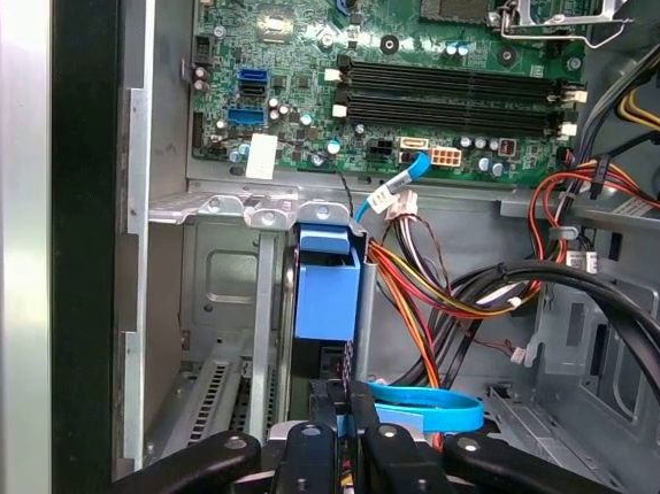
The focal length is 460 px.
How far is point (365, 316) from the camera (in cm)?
16.8
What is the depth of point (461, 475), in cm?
10.0
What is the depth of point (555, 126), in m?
0.277
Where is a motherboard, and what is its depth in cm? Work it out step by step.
Pixel: (361, 52)
Opposite edges: (192, 52), (582, 66)
Size in the image = √((582 - 192)² + (66 - 52)²) = 390 px
Physical size ≈ 24.2 cm
Distance = focal length · physical size / size in the image = 460 · 24.2 / 390 = 28.5 cm
